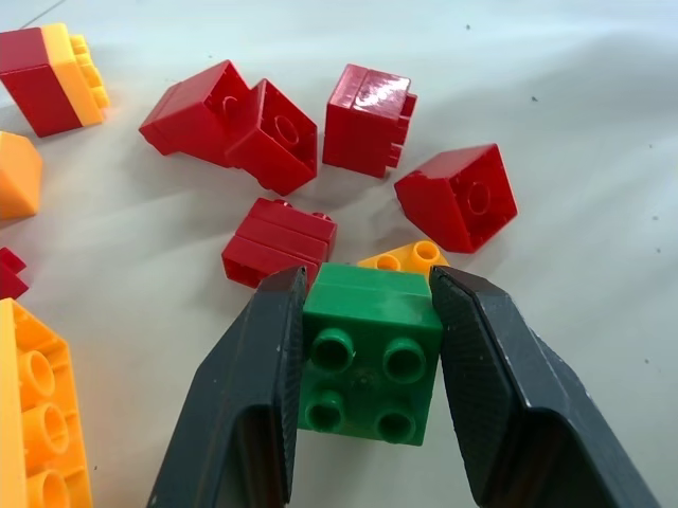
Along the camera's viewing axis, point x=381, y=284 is 4.0in out.
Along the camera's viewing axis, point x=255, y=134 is 6.0in out.
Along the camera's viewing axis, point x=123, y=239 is 6.3in out.
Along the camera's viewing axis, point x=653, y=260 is 6.1in out.
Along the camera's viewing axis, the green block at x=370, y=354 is 3.3in out.
